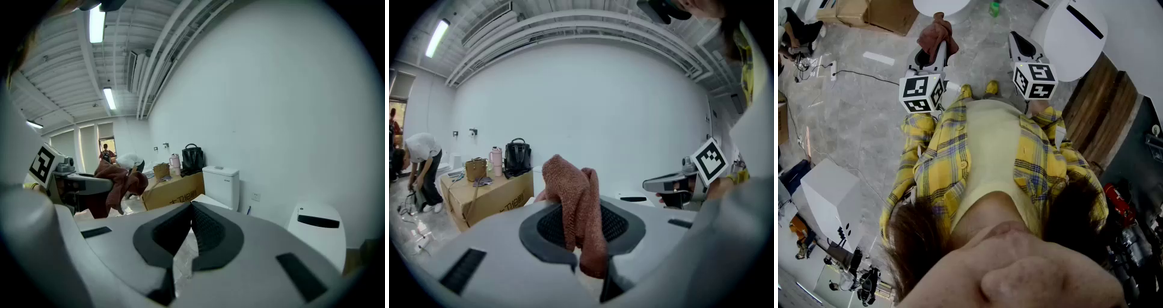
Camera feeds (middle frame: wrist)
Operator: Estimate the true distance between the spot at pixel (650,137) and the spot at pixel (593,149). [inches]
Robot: Straight line: 27.9 inches.
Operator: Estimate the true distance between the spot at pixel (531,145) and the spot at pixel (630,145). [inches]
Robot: Straight line: 43.6 inches.
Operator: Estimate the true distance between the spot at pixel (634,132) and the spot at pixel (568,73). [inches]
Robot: Straight line: 41.3 inches.
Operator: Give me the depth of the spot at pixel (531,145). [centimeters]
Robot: Close to 97.4 centimeters.
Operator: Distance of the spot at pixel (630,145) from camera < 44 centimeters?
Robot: no
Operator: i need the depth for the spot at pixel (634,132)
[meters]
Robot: 0.912 meters from the camera.
